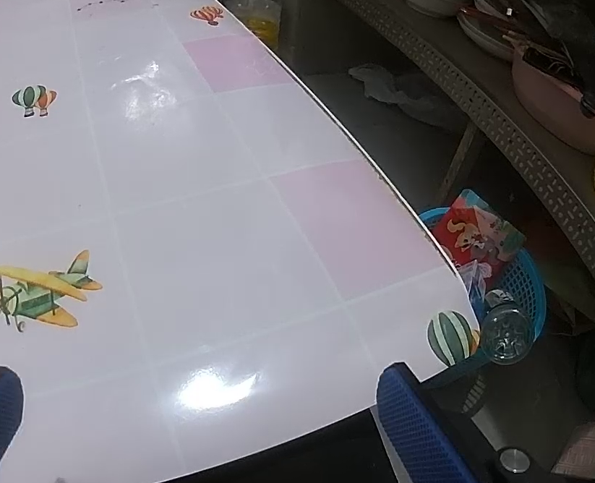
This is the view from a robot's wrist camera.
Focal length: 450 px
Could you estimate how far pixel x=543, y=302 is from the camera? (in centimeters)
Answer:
As far as I can tell, pixel x=543, y=302 is 59.7 cm from the camera.
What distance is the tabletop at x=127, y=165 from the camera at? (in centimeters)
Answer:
Measured from the camera, the tabletop at x=127, y=165 is 26.9 cm away.
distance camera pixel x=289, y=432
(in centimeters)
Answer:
The estimated depth of pixel x=289, y=432 from the camera is 18.2 cm.
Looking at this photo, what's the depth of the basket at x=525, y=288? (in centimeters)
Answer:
From the viewpoint of this photo, the basket at x=525, y=288 is 64.1 cm away.
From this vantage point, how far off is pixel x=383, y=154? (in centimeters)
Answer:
The distance from the camera to pixel x=383, y=154 is 108.6 cm.
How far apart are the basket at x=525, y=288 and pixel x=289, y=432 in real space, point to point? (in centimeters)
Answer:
The straight-line distance between the basket at x=525, y=288 and pixel x=289, y=432 is 58.9 cm.
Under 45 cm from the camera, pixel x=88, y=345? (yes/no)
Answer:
Yes
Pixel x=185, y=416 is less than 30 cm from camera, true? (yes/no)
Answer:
Yes
